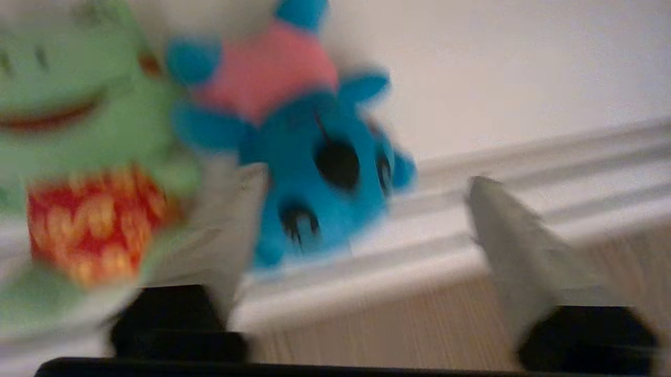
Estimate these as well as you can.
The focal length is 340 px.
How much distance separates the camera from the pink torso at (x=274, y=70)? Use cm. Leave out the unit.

21.8

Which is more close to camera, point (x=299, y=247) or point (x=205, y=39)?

point (x=299, y=247)

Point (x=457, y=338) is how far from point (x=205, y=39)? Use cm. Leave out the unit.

39.7

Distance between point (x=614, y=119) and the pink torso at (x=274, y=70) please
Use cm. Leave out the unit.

36.8

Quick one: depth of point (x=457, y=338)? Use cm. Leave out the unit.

38.9

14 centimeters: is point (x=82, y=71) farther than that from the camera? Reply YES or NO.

YES

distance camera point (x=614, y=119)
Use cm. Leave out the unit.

36.3

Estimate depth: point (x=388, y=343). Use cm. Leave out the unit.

37.2

